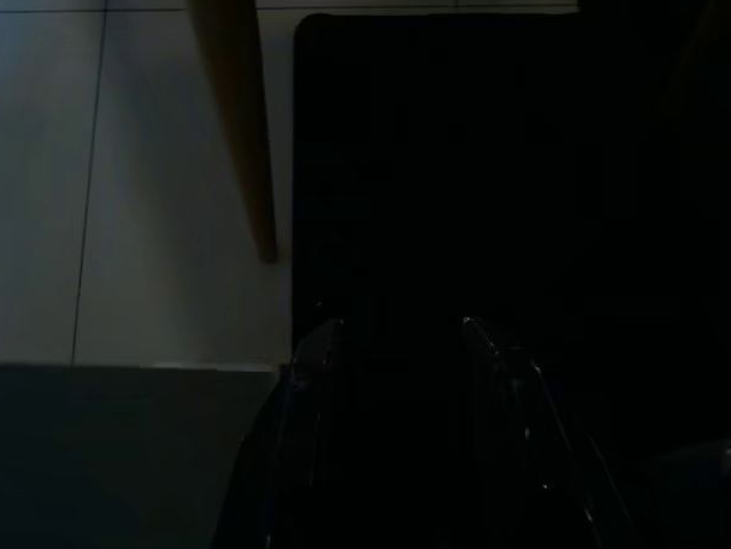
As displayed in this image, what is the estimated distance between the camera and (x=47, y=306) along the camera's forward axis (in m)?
0.75

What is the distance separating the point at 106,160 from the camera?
0.80m

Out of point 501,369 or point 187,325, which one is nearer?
point 501,369

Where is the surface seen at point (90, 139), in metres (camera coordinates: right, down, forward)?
(-0.450, -0.222, 0.809)

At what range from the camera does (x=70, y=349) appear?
737mm

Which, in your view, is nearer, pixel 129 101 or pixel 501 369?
pixel 501 369

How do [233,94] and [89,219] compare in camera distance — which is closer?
[233,94]

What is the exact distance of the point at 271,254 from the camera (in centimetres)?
73.6

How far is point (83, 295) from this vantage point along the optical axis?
2.470ft

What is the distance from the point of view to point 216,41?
377 millimetres

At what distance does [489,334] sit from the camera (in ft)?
0.32

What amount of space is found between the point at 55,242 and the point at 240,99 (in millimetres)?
511

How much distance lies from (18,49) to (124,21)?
18.4 cm

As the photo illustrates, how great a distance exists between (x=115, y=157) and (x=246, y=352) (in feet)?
1.28

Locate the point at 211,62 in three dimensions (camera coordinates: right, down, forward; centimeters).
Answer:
(-12.5, -17.3, 40.0)

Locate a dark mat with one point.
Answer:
(467, 170)

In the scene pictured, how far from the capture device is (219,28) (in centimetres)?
36.6

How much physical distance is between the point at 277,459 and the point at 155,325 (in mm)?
740
